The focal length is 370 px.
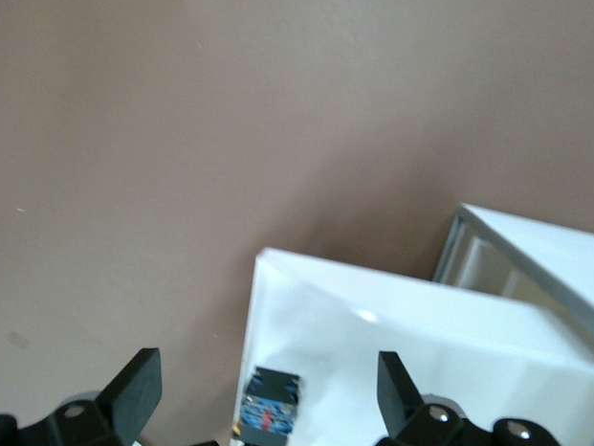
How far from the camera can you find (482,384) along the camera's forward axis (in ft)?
0.702

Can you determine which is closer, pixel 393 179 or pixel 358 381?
pixel 358 381

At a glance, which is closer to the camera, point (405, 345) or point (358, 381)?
point (405, 345)

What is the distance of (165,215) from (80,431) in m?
0.384

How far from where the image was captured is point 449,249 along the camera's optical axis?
41.8cm

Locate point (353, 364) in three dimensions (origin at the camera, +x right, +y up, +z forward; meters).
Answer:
(0.036, -0.089, 0.232)

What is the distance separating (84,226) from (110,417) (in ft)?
1.419

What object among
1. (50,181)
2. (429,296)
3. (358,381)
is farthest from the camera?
(50,181)

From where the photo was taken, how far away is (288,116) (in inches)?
15.98

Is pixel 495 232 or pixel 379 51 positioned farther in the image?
pixel 379 51

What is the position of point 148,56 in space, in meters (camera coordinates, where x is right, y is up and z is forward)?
(-0.163, 0.183, 0.405)

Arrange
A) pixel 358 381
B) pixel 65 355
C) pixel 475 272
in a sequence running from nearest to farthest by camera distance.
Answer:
pixel 358 381, pixel 475 272, pixel 65 355

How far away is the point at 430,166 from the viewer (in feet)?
1.322

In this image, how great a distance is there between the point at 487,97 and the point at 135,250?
1.476 feet

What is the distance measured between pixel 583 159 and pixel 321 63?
0.290m

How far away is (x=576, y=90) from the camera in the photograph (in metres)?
0.363

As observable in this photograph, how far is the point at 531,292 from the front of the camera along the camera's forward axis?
0.288 meters

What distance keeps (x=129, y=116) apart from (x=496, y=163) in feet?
1.358

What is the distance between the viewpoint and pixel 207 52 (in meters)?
0.396

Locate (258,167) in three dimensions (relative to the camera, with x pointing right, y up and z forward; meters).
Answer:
(-0.044, 0.063, 0.428)

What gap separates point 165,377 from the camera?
0.541 meters

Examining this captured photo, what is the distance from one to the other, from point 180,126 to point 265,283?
0.277m

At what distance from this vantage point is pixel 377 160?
40.8 centimetres
